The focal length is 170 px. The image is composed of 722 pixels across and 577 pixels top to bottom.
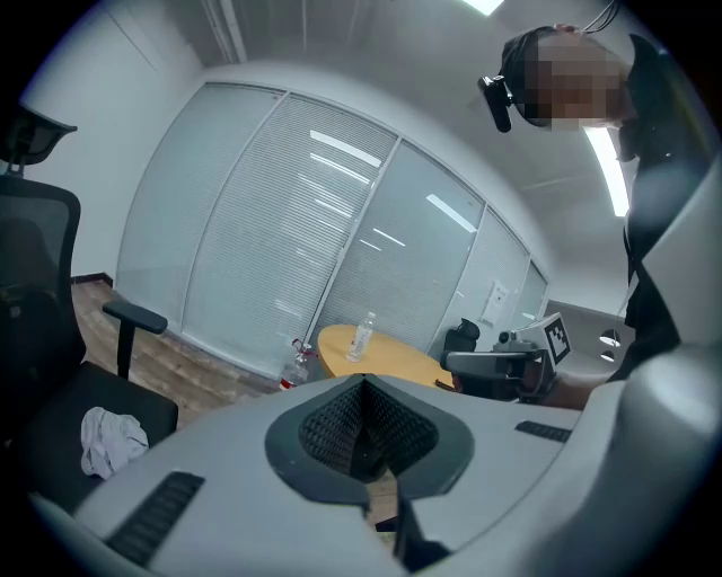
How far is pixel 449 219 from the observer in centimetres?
141.2

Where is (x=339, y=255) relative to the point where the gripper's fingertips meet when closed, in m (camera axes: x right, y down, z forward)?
(-0.188, -0.352, 1.172)

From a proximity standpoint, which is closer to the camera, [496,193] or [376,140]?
[376,140]

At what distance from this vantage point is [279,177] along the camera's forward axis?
1.08 metres

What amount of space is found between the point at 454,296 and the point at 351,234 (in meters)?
1.12

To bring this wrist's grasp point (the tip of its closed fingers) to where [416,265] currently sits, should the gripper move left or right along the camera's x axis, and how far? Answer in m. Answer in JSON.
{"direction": "right", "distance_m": 0.458}

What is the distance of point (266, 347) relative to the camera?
4.167 feet

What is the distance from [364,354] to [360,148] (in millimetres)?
1563

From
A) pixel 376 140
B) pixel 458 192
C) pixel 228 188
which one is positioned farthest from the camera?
pixel 458 192

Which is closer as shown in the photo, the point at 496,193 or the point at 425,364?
the point at 425,364

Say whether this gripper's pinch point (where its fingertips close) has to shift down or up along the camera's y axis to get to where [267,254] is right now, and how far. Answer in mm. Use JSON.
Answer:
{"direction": "up", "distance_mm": 353}

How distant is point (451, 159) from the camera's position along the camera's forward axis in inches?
51.56

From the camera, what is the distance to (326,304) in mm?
1313

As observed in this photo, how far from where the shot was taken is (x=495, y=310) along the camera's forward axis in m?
1.71

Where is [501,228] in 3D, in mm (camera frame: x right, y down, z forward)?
(1591, -757, 1566)

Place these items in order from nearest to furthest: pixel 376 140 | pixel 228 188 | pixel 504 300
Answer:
pixel 228 188, pixel 376 140, pixel 504 300

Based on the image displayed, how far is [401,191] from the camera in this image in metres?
1.29

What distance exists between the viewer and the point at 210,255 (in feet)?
3.45

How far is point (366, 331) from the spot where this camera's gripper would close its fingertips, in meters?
0.60

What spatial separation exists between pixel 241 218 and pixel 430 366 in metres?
1.73

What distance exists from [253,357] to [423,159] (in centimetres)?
231.6

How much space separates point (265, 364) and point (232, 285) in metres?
0.71

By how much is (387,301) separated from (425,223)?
760 millimetres

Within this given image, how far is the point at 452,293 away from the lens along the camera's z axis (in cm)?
153.7

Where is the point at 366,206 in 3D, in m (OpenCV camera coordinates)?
(0.028, -0.683, 1.245)

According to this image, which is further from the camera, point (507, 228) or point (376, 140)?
point (507, 228)

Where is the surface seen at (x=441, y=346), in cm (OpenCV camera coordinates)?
(79.8, 53.2, 159.2)
